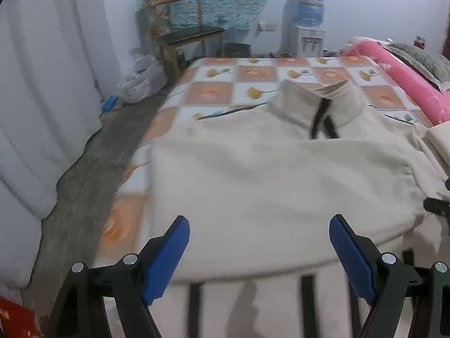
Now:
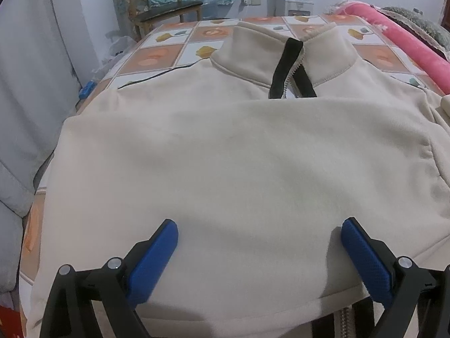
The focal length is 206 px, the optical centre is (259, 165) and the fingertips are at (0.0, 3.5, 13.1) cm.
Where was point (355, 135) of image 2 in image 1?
[362, 162]
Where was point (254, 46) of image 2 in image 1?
[299, 101]
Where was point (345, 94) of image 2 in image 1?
[357, 134]
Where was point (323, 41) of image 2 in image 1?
[344, 97]
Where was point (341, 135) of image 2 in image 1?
[354, 162]
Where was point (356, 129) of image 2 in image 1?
[363, 158]
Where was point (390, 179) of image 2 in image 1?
[382, 187]
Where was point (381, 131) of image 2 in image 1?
[378, 159]
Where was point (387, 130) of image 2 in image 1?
[382, 158]
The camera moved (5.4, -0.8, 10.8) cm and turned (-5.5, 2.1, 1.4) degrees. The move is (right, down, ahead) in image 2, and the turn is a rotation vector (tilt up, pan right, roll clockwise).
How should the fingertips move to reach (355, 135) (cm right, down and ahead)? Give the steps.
In image 1: (362, 162)
Lens distortion: too large to triangulate
Depth by eye ~ 14.6 cm
Right of the camera ~ 7.4 cm
Down from the camera ~ -2.3 cm
Offset = (right, down, depth) - fingertips = (7.4, -2.3, 14.6) - (0.0, 3.5, 13.1) = (7.4, -5.8, 1.5) cm
Between the fingers? no
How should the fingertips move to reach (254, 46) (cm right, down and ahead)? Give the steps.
In image 1: (299, 101)
Lens distortion: too large to triangulate
Depth by eye ~ 18.5 cm
Right of the camera ~ -0.6 cm
Down from the camera ~ -12.1 cm
Offset = (right, down, depth) - fingertips = (-0.6, -12.1, 18.5) - (0.0, 3.5, 13.1) = (-0.6, -15.6, 5.4) cm
Between the fingers? no
